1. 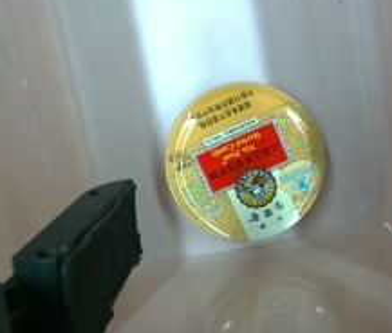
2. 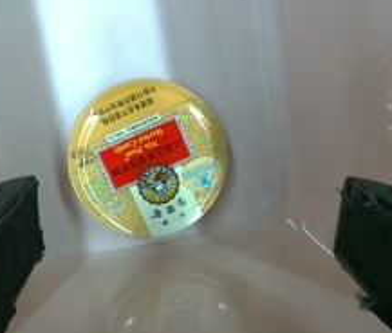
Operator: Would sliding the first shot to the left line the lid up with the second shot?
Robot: yes
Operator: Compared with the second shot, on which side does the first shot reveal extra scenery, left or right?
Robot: left
